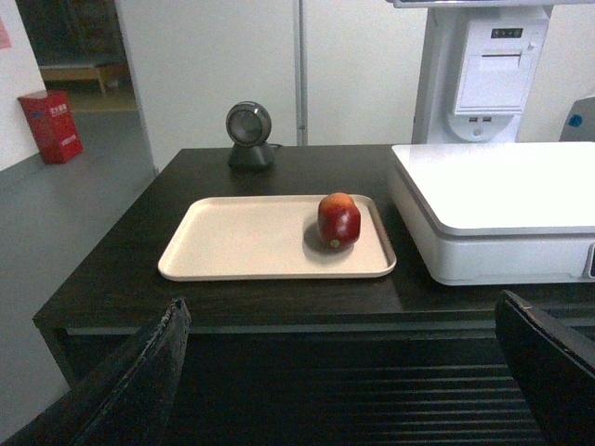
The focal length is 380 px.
Q1. Estimate the straight-line distance from the gripper tips to the fruit at (337, 220). Reply in plain English.
A1. The fruit at (337, 220) is located 382mm from the end effector's fingertips.

